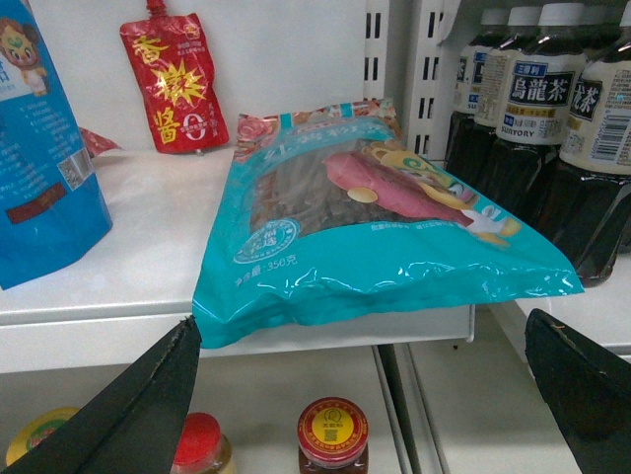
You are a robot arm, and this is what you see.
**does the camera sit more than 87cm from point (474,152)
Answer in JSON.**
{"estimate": false}

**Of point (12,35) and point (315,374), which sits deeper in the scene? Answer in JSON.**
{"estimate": "point (315,374)"}

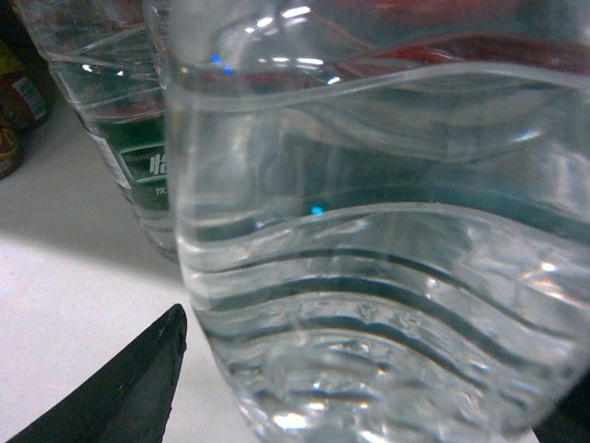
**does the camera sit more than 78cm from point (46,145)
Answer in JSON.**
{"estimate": false}

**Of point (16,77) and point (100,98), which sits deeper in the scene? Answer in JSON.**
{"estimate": "point (16,77)"}

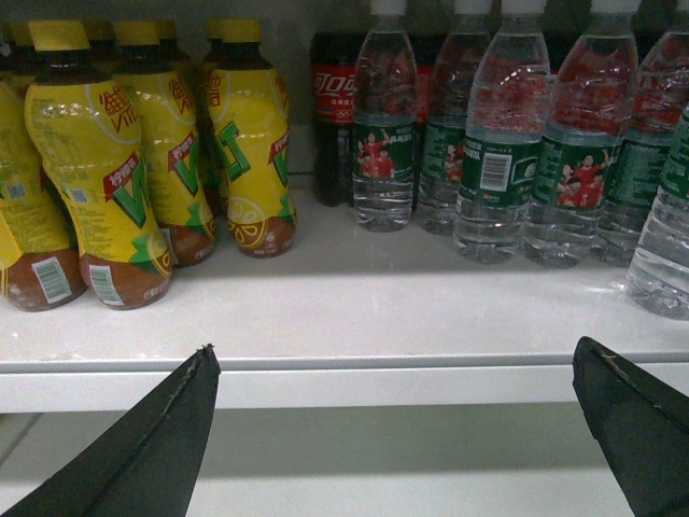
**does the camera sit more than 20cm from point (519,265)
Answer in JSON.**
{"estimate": true}

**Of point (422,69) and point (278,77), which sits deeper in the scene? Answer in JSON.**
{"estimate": "point (422,69)"}

